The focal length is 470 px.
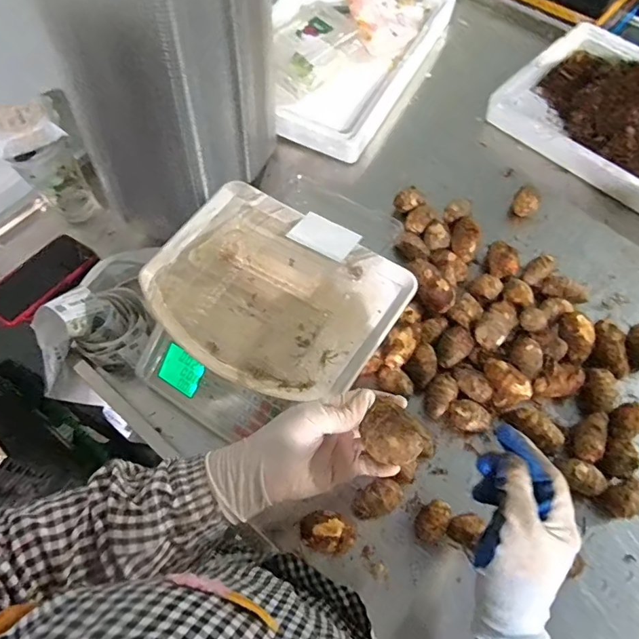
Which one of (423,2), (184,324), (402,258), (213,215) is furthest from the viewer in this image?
(423,2)

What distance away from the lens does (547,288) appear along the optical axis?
684mm

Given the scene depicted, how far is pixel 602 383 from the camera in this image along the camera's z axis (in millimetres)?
607

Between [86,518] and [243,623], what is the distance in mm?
154

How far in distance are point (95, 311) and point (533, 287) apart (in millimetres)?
617

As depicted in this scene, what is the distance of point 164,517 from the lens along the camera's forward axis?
1.158ft

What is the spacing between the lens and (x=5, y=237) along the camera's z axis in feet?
2.609

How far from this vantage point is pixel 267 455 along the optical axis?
0.370m

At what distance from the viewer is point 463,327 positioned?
64.5 cm

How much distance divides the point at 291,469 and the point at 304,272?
285 millimetres

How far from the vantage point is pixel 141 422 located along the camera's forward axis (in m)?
0.629

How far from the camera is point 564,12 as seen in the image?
1541 millimetres

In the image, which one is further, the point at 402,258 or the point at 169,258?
the point at 402,258

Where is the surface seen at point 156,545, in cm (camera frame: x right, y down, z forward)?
(-12.1, 16.8, 34.7)

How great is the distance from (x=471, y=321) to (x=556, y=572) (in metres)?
0.361

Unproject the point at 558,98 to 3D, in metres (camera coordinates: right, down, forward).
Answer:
(0.435, -0.402, 0.866)

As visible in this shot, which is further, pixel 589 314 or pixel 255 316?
pixel 589 314

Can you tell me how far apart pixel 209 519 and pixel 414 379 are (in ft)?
1.121

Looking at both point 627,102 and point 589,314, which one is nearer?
point 589,314

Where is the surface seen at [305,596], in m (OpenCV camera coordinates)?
(-0.014, 0.276, 0.461)

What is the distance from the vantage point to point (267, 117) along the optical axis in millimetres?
776

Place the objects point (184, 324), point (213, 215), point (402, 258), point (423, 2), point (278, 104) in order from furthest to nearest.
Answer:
point (423, 2) > point (278, 104) > point (402, 258) > point (213, 215) > point (184, 324)

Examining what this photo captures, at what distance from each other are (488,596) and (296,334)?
32.4 cm
